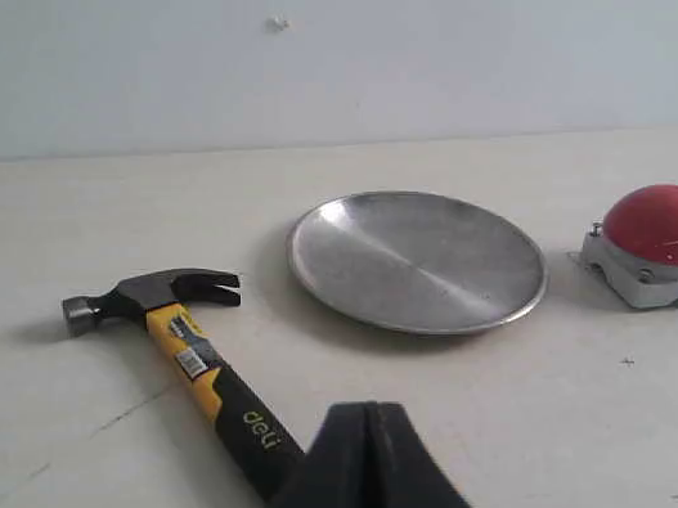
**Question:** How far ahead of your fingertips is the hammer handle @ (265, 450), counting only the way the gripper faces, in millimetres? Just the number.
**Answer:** 164

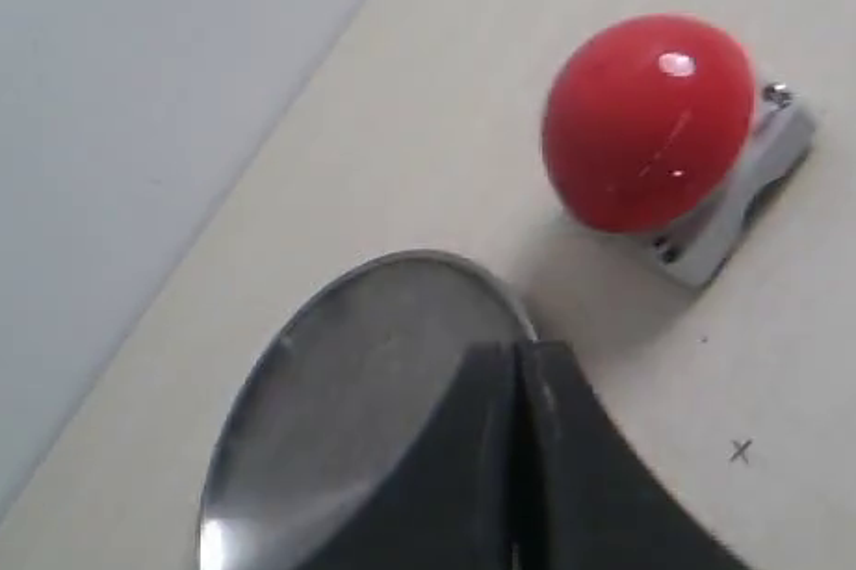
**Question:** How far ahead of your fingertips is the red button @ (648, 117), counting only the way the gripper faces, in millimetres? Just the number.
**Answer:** 205

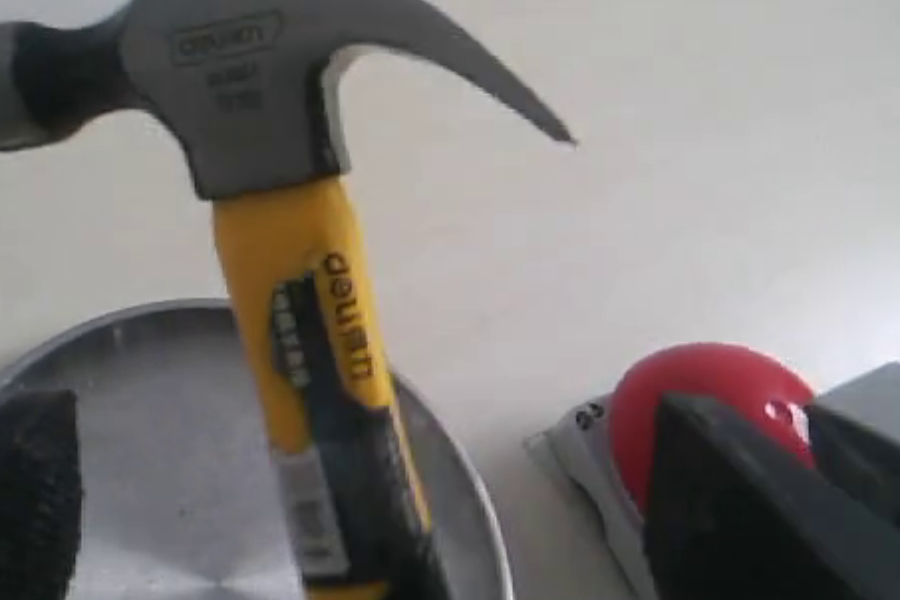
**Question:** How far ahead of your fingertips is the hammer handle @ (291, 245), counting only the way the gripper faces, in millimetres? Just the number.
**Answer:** 44

